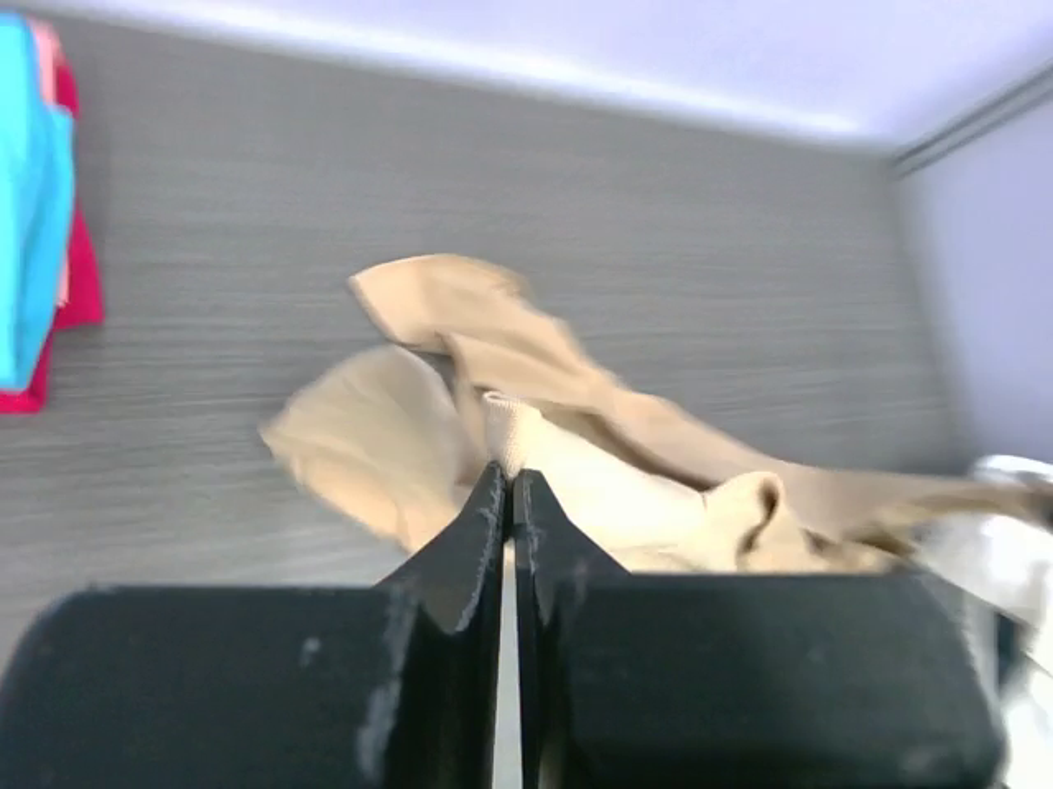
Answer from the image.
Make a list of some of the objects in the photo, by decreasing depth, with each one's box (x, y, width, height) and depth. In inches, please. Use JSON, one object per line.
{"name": "red cloth", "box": [0, 58, 104, 356], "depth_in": 15.5}
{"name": "blue cloth", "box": [0, 13, 74, 378], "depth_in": 14.0}

